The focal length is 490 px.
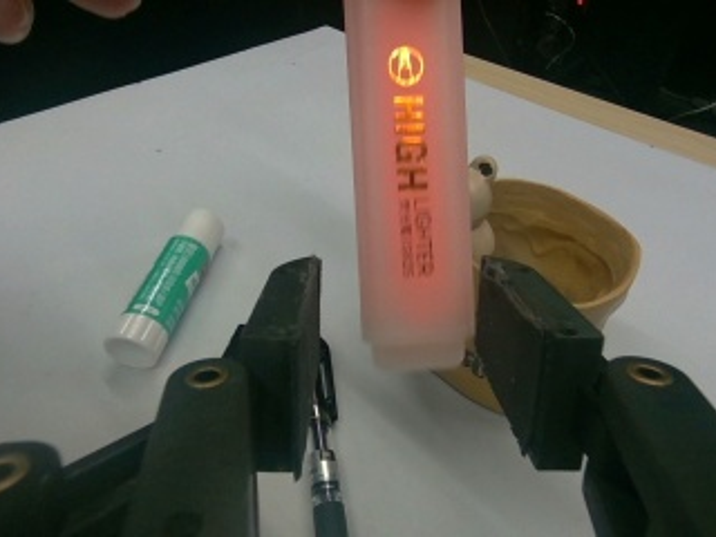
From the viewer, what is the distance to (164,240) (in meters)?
0.30

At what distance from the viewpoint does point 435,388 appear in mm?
225

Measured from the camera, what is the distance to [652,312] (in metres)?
0.26

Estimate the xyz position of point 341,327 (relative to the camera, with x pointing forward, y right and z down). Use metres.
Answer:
(0.251, -0.009, 0.031)

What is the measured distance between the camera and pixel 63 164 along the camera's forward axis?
14.33 inches

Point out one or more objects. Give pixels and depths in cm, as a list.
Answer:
- green-and-white glue stick (168, 287): 24.2 cm
- black pen (323, 455): 19.2 cm
- orange highlighter (412, 191): 10.1 cm
- tan round cup (600, 240): 19.7 cm

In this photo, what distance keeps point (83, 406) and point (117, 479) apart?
18.2 centimetres

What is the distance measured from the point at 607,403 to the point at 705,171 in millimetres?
374

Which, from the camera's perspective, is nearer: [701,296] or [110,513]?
[110,513]

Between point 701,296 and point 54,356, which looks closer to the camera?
point 54,356

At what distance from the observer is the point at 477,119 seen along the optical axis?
0.42 meters

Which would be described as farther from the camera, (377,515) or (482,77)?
(482,77)

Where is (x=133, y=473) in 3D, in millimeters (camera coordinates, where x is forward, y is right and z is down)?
(66, -31, 28)

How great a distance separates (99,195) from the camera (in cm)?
33.6

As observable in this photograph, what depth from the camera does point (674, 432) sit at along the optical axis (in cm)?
5.7

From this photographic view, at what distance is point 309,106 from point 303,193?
13.6cm

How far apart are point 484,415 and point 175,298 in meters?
0.16

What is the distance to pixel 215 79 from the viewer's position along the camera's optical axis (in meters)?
0.48
